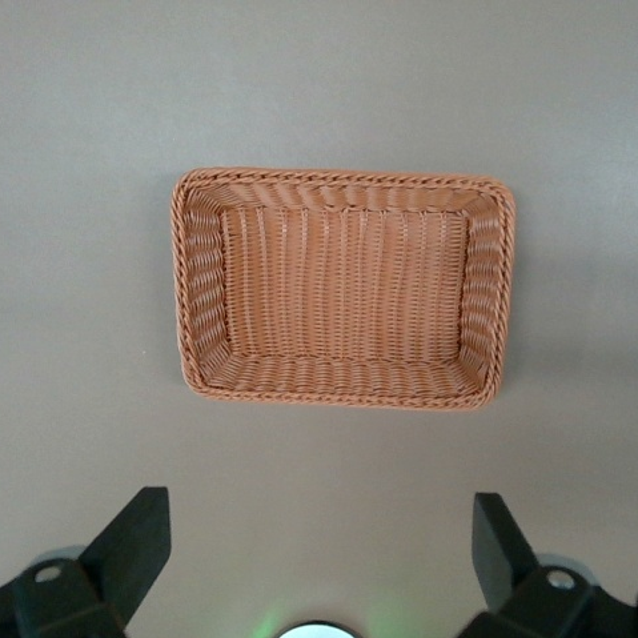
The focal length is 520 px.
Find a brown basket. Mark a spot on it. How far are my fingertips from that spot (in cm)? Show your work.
Where the fingertips would meet: pixel (322, 520), depth ≈ 16.4 cm
Brown basket: pixel (333, 287), depth ≈ 59.0 cm
Ahead = object depth - fingertip depth = 59.0 - 16.4 = 42.6 cm
Right of the fingertips ≈ -1.3 cm
Down from the fingertips ≈ -10.6 cm
Straight-line distance = sqrt(ahead^2 + right^2 + down^2) = sqrt(42.6^2 + (-1.3)^2 + (-10.6)^2) = 43.9 cm
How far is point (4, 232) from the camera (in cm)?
59.0
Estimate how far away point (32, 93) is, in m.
0.55
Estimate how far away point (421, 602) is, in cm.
69.5
